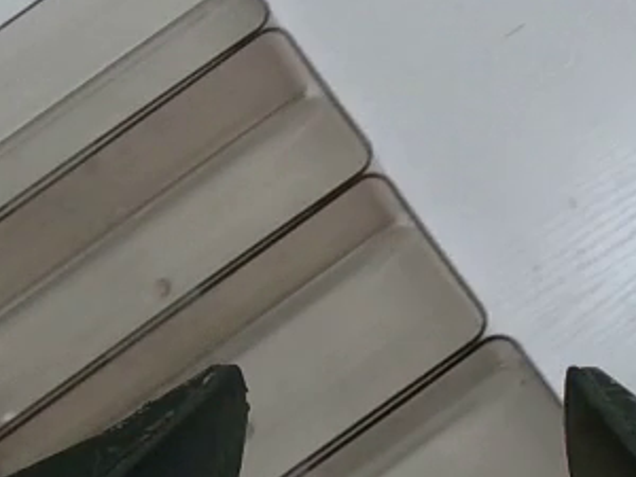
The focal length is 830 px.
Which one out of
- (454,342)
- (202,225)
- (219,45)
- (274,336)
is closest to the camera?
(454,342)

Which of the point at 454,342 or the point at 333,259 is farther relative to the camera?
the point at 333,259

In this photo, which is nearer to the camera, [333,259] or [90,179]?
[333,259]

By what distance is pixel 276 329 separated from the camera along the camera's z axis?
375mm

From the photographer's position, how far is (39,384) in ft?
1.310

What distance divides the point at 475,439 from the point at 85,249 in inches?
8.12

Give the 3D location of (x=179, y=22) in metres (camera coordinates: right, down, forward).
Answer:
(-0.068, -0.108, 0.436)

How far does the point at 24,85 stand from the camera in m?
0.449

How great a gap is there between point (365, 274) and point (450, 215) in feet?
0.151

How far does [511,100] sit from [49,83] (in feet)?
0.766

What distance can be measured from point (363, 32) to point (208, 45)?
0.078 meters

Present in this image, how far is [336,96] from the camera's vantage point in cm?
40.0

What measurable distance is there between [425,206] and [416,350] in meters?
0.066

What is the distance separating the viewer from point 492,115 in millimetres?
376

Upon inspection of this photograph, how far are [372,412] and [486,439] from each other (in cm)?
5.0

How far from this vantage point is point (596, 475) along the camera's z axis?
0.116 m

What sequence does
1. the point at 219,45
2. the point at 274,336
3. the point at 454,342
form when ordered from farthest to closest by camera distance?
the point at 219,45
the point at 274,336
the point at 454,342

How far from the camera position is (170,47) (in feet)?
1.421

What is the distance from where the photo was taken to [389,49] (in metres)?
0.400

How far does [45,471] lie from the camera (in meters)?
0.100

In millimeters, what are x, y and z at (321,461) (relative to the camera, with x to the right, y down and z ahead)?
(2, 95, 352)

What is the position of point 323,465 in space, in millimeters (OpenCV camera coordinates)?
(3, 97, 351)

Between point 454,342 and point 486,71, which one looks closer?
point 454,342
